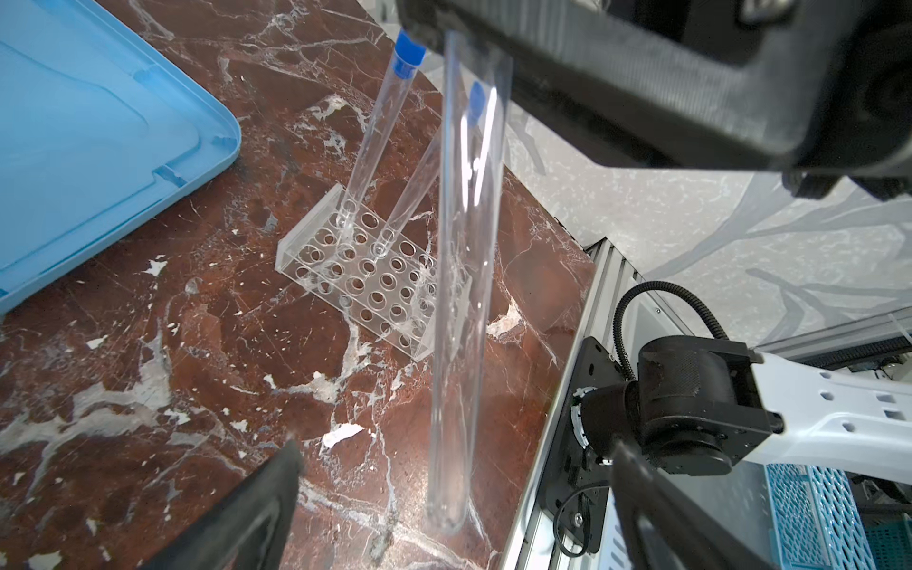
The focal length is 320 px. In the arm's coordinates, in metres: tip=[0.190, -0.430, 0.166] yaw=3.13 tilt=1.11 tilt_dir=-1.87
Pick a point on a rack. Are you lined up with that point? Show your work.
Rack: at (375, 276)
Spot straight below the gripper: (330, 488)
Gap right in the image: about 0.008 m
Gap up in the image: about 0.152 m
Image right, in the arm's axes = (cos(yaw), sin(yaw)) = (cos(3.13), sin(3.13)) = (-1.000, 0.012)
Image up, in the arm's axes = (-sin(yaw), cos(yaw)) = (-0.012, -1.000)
Move = gap right * image right + gap up * image up = 0.008 * (-1.000, 0.012) + 0.152 * (-0.012, -1.000) = (-0.010, -0.152) m
Goal = tip + move = (0.190, -0.430) + (-0.010, -0.152) = (0.180, -0.582) m
Length of the move = sqrt((-0.010)^2 + (-0.152)^2) = 0.152 m
Lined up (within 0.02 m)? 0.152 >= 0.02, so no
